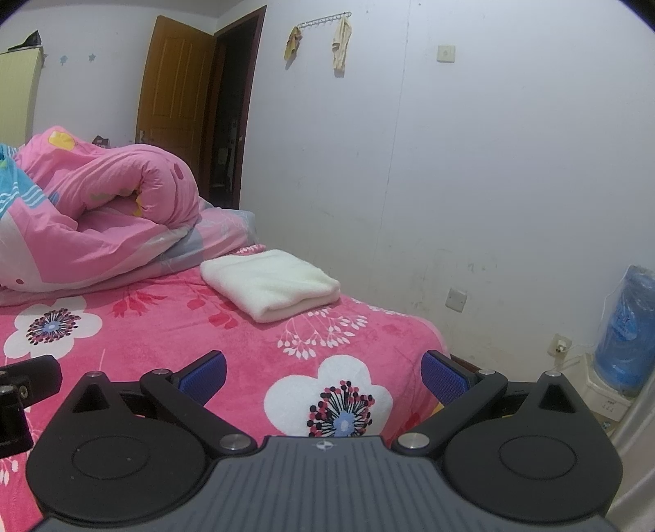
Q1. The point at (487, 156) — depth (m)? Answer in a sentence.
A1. I'd say 1.04 m.

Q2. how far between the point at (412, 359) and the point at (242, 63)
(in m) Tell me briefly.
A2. Close to 2.58 m.

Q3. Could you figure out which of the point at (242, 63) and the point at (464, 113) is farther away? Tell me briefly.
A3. the point at (242, 63)

